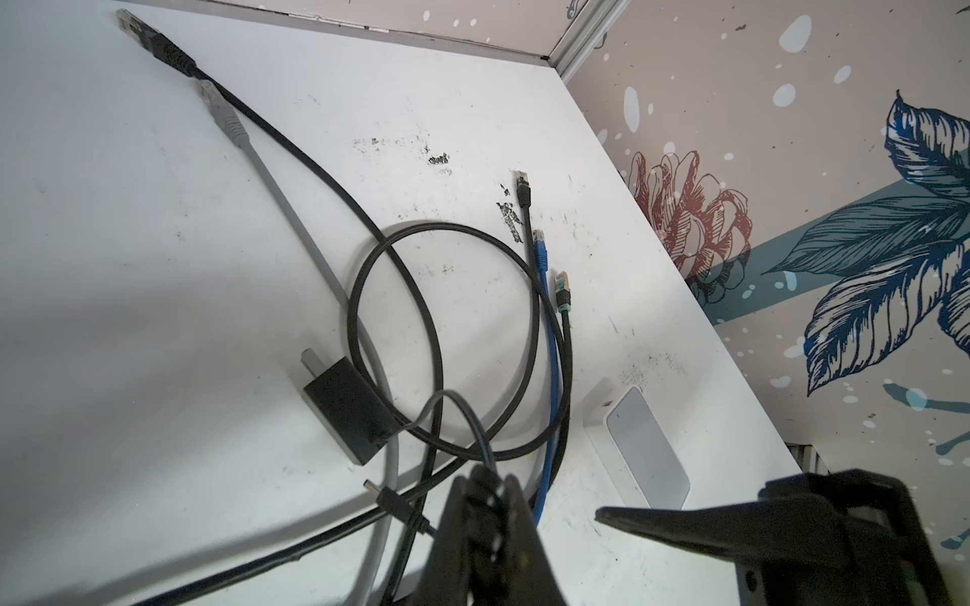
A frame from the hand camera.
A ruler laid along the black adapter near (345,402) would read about 49 millimeters.
